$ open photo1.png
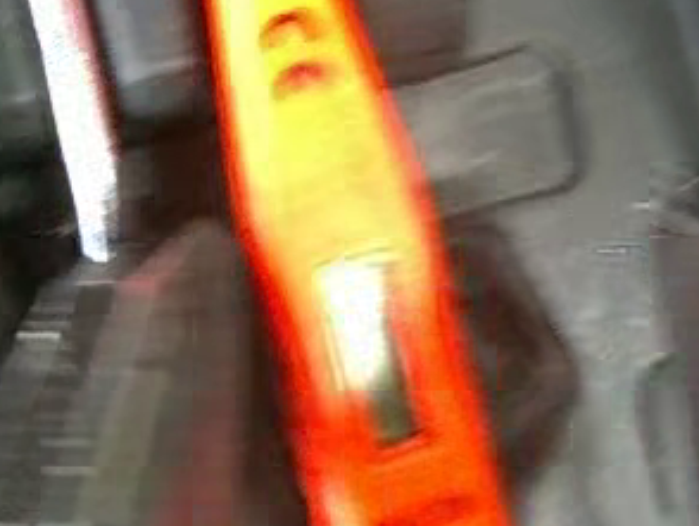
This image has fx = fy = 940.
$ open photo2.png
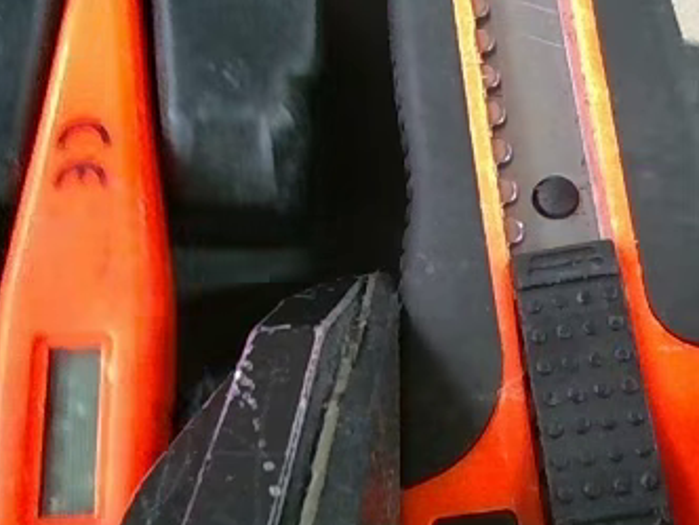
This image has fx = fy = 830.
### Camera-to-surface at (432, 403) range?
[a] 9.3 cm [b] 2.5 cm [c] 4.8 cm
[a]

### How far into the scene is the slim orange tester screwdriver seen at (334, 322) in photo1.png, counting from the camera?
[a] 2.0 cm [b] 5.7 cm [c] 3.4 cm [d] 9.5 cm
[d]

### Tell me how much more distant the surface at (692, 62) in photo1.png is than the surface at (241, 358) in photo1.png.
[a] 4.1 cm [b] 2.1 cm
[b]

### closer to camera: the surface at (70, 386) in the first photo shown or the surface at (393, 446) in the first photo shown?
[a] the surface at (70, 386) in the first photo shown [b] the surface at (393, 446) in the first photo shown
[a]

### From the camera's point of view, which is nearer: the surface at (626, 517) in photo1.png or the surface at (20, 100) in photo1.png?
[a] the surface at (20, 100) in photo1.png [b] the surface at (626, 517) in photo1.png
[a]

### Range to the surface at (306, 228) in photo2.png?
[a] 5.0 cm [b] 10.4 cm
[b]

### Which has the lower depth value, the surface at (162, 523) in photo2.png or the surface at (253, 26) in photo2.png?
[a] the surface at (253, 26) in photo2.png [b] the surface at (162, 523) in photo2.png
[b]

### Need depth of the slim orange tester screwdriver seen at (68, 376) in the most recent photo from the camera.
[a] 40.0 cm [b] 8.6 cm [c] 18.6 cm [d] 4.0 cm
[b]

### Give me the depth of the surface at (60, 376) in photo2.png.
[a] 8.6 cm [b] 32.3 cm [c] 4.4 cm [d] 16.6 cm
[a]

